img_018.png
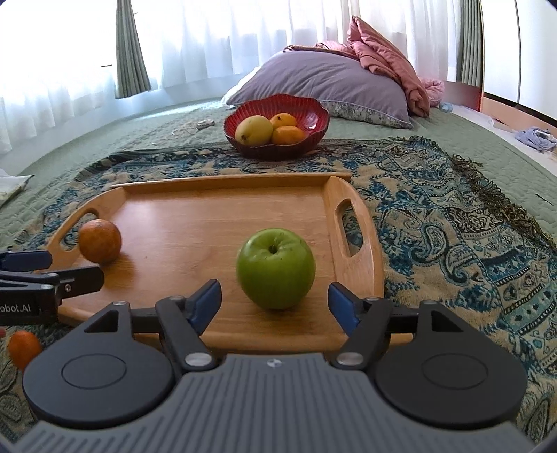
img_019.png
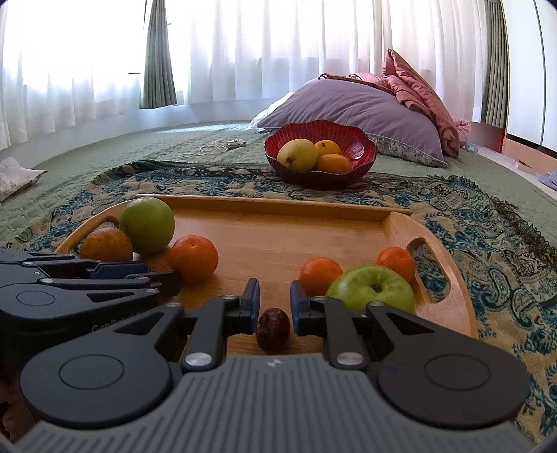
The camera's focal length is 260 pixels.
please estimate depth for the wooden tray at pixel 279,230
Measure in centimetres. 28.9 cm.
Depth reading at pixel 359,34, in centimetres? 116.5 cm.
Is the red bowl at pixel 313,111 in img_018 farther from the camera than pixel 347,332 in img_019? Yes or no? Yes.
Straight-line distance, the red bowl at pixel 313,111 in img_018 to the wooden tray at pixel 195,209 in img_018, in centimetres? 34.9 cm.
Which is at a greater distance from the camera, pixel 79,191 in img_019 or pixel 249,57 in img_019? Pixel 249,57 in img_019.
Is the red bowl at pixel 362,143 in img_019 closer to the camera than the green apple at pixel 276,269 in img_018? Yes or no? No.
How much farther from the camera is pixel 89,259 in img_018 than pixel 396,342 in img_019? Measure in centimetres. 16.1 cm.
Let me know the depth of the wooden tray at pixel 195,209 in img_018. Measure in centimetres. 32.2 cm.
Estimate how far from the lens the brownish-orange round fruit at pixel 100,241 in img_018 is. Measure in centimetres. 21.7 cm.
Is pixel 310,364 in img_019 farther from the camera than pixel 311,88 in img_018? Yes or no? No.
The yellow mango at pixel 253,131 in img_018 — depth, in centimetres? 46.3 cm.
